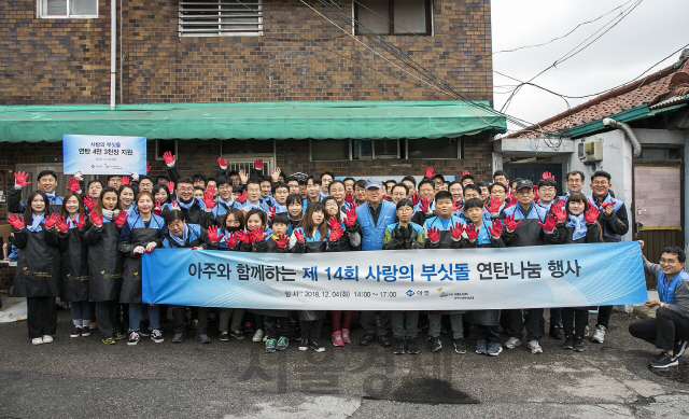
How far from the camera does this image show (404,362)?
16.5ft

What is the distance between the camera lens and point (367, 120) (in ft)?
27.1

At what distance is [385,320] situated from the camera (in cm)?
562

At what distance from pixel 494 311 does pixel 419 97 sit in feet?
17.4

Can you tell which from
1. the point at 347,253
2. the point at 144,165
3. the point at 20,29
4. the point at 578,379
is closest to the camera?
the point at 578,379

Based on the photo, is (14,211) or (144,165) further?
(144,165)

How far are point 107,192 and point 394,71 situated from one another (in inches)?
231

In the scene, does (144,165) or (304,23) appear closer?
(144,165)

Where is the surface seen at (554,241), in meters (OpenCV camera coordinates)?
(2.31, 0.36, 5.37)

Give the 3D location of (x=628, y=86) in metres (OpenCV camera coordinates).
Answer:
(6.71, -2.90, 11.55)

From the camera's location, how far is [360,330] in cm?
622

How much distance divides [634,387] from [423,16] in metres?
7.62

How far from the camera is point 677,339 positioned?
501 cm

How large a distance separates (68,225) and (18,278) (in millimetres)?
792

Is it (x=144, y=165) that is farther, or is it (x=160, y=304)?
(x=144, y=165)

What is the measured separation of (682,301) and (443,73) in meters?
5.93

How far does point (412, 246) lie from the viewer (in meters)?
5.43

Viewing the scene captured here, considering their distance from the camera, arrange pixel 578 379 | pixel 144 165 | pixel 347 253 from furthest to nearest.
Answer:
pixel 144 165 → pixel 347 253 → pixel 578 379

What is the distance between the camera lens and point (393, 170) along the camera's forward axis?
30.5 feet

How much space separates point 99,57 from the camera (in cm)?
942

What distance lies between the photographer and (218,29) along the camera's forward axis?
375 inches

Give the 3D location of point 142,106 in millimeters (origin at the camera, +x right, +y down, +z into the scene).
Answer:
(-3832, -1962, 9273)

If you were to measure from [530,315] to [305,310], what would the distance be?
8.24ft
